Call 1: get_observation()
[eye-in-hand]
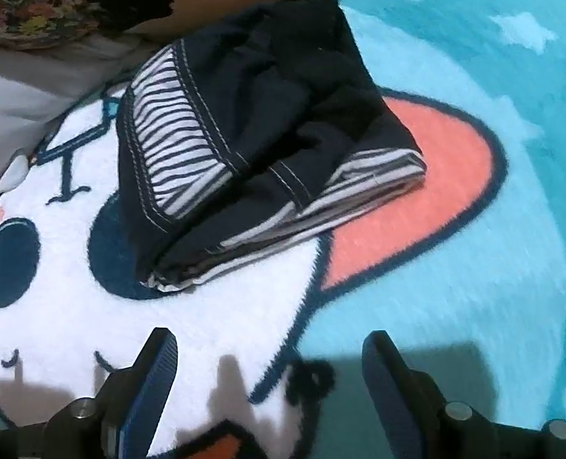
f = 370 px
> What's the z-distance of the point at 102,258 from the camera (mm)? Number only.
224
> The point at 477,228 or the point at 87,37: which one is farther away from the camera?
point at 87,37
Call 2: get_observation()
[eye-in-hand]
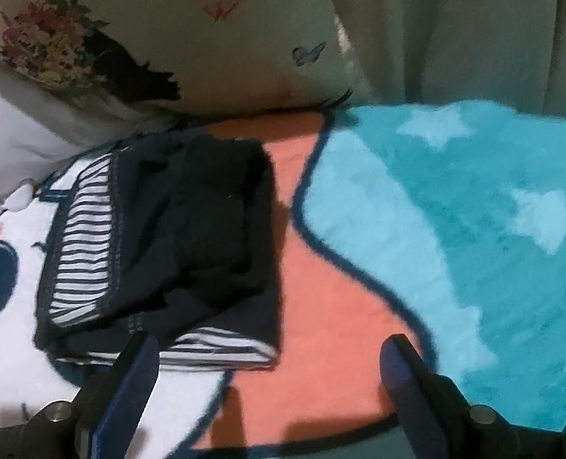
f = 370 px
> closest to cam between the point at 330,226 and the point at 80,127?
point at 330,226
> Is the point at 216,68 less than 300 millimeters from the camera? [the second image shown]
Yes.
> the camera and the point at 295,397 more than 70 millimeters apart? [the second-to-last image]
Yes.
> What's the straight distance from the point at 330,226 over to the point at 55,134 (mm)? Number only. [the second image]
275
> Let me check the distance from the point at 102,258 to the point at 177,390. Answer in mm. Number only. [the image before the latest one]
105
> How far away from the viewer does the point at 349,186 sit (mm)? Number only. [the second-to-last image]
173
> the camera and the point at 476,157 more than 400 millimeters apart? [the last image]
No.
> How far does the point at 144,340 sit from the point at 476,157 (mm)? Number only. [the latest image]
238
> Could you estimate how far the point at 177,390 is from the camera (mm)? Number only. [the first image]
171
